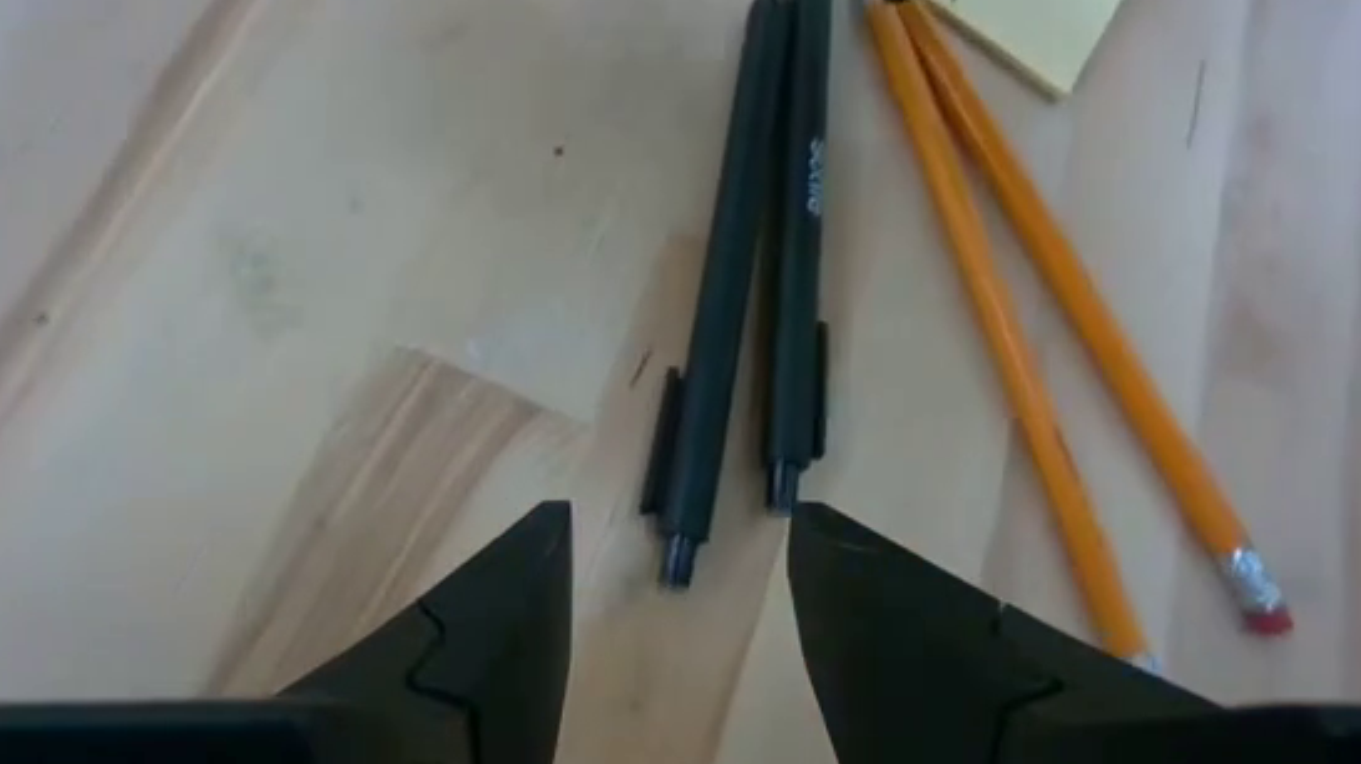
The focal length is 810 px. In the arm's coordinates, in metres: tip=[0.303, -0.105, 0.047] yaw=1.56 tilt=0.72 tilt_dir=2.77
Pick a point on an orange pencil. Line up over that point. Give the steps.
Orange pencil: at (1198, 496)
Spot straight below the gripper: (599, 570)
Error right in the picture ≈ 0.135 m
Error up in the picture ≈ 0.018 m
Picture right, in the arm's axes = (cos(yaw), sin(yaw)) = (cos(1.56), sin(1.56)) = (0.011, 1.000)
Picture up, in the arm's axes = (-sin(yaw), cos(yaw)) = (-1.000, 0.011)
Move = error right * picture right + error up * picture up = 0.135 * (0.011, 1.000) + 0.018 * (-1.000, 0.011) = (-0.017, 0.135) m
New position = tip + move = (0.303, -0.105) + (-0.017, 0.135) = (0.286, 0.030) m
Length of the move = sqrt((-0.017)^2 + 0.135^2) = 0.136 m
Lined up before moving (within 0.02 m)? 0.136 >= 0.02, so no
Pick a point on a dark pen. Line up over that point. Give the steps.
Dark pen: at (695, 404)
Spot straight below the gripper: (599, 570)
Error right in the picture ≈ 0.017 m
Error up in the picture ≈ 0.031 m
Picture right, in the arm's axes = (cos(yaw), sin(yaw)) = (cos(1.56), sin(1.56)) = (0.011, 1.000)
Picture up, in the arm's axes = (-sin(yaw), cos(yaw)) = (-1.000, 0.011)
Move = error right * picture right + error up * picture up = 0.017 * (0.011, 1.000) + 0.031 * (-1.000, 0.011) = (-0.031, 0.017) m
New position = tip + move = (0.303, -0.105) + (-0.031, 0.017) = (0.272, -0.088) m
Length of the move = sqrt((-0.031)^2 + 0.017^2) = 0.035 m
Lined up before moving (within 0.02 m)? 0.035 >= 0.02, so no
